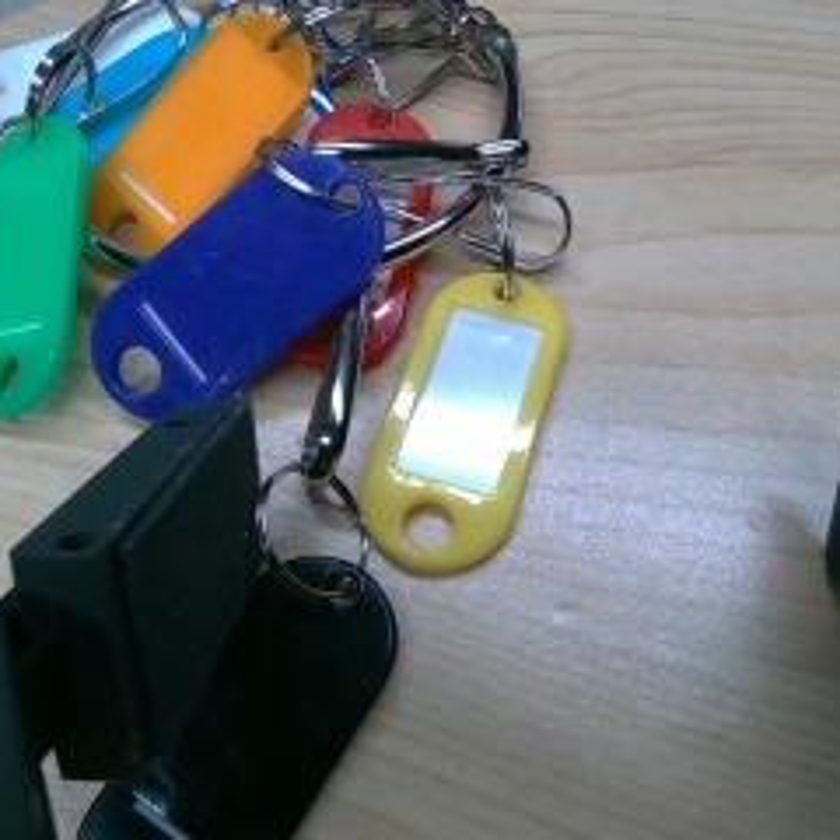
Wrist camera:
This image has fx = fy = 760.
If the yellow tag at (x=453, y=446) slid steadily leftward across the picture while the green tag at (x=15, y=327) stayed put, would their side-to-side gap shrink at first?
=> yes
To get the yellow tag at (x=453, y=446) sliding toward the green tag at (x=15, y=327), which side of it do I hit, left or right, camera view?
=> right
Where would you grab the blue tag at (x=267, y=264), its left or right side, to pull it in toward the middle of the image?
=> right
